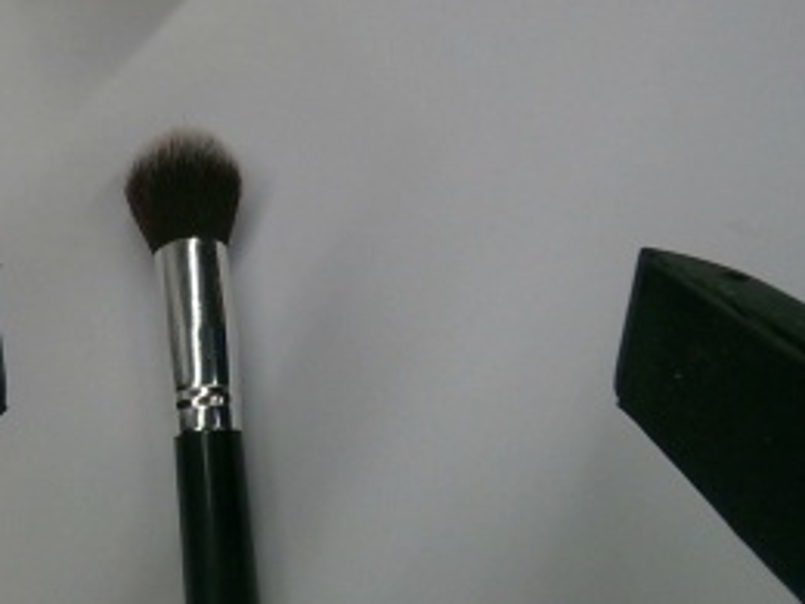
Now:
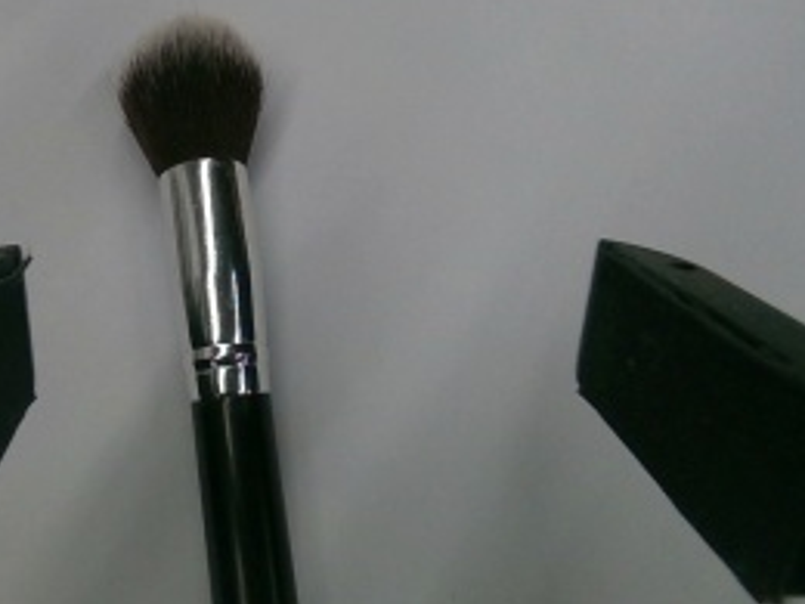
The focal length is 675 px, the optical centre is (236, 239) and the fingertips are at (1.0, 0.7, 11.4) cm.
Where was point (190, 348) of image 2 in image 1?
[174, 391]
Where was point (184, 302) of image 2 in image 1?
[170, 354]
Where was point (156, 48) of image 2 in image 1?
[153, 151]
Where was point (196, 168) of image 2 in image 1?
[184, 245]
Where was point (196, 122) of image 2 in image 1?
[185, 208]
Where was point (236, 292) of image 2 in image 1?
[214, 345]
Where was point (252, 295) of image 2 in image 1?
[227, 349]
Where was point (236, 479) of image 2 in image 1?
[210, 502]
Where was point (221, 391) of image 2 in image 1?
[199, 427]
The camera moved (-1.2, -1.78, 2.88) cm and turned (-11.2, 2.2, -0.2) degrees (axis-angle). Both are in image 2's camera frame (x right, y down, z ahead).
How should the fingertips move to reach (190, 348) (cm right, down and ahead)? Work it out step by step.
Same point in image 1: (174, 391)
Lens distortion: small
Without the rotation = (174, 391) rotated by (11.2, -2.2, 0.2) degrees = (149, 257)
Parallax in y = 257 - 348 = -91 px
Pixels from centre = 257 - 239 = 18 px
Depth = (focal length * move down - pixels from centre * move ahead) / parallax = (675 * (-1.78) - 18 * 2.88) / (-91) = (-1201.5 - 51.84) / (-91) = -1253.34 / (-91) = 13.8 cm
Right of the camera = (x - centre x) * depth / focal length = (190 - 236) * 13.8 / 675 = -0.9 cm
Down from the camera = (y - centre y) * depth / focal length = (348 - 239) * 13.8 / 675 = 2.2 cm
Offset = (right, down, depth) - fingertips = (-0.9, 2.2, 13.8) - (1.0, 0.7, 11.4) = (-1.9, 1.5, 2.4) cm
Would closing now pinch that exact spot? no
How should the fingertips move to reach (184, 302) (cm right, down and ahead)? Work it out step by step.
Same point in image 1: (170, 354)
Lens distortion: small
Without the rotation = (170, 354) rotated by (11.2, -2.2, 0.2) degrees = (145, 221)
Parallax in y = 221 - 302 = -81 px
Pixels from centre = 221 - 239 = -18 px
Depth = (focal length * move down - pixels from centre * move ahead) / parallax = (675 * (-1.78) - (-18) * 2.88) / (-81) = (-1201.5 - (-51.84)) / (-81) = -1149.66 / (-81) = 14.2 cm
Right of the camera = (x - centre x) * depth / focal length = (184 - 236) * 14.2 / 675 = -1.1 cm
Down from the camera = (y - centre y) * depth / focal length = (302 - 239) * 14.2 / 675 = 1.3 cm
Offset = (right, down, depth) - fingertips = (-1.1, 1.3, 14.2) - (1.0, 0.7, 11.4) = (-2.1, 0.6, 2.8) cm
Would closing now pinch that exact spot? no
